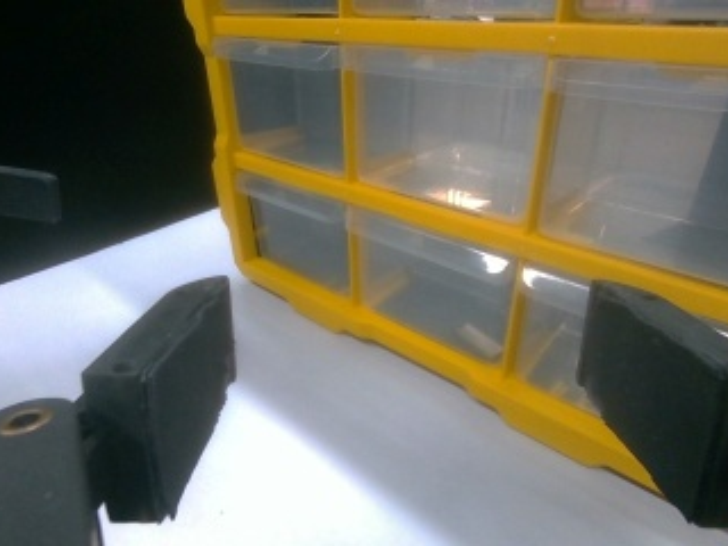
**What depth does the camera see the bottom drawer at x=474, y=333 at?**
12.0 inches

**how far is it the bottom drawer at x=474, y=333 to the spot at x=344, y=160**
5.4 inches

**The spot at x=501, y=426 is how far from the camera?**
11.7 inches

**For this image, is the spot at x=224, y=76 less than 19 inches away from the camera? Write 1 for yes and 0 for no.**
1

**Report the depth value at the spot at x=249, y=103.**
14.2 inches

**The spot at x=235, y=26 — depth?**
12.8 inches

